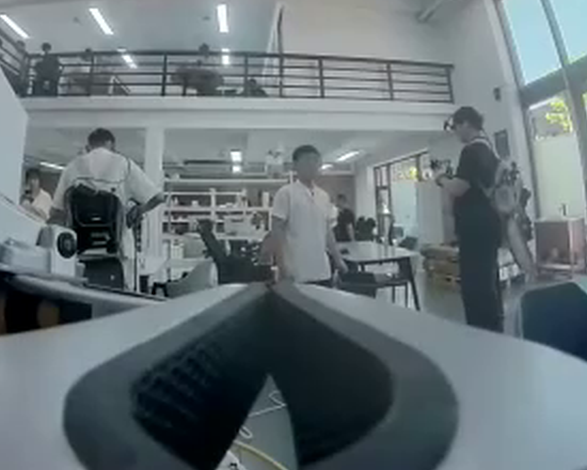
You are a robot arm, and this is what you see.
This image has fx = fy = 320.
1. How much distance lies between pixel column 263, row 189 and pixel column 7, row 171, point to point? (Unit: metres) Round it. Reply in plain English.
Around 3.5 metres.
2. which one is more distant pixel column 389, row 280 or pixel column 103, row 71
Reply in plain English.
Pixel column 103, row 71 is the farther one.
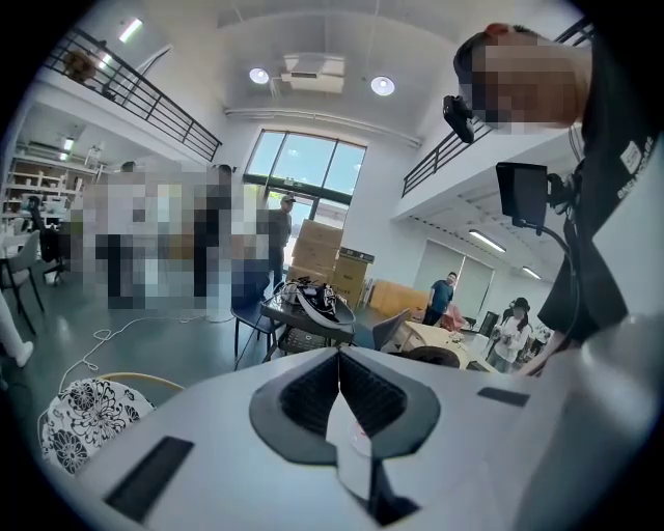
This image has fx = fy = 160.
3. How much distance lies between pixel column 400, row 138 and pixel column 336, row 122, point to point? (Unit: metres) Round it. Reply in plain English.
Around 1.9 metres.
4. which one is more distant pixel column 329, row 317 or pixel column 376, row 172
Reply in plain English.
Pixel column 376, row 172 is the farther one.
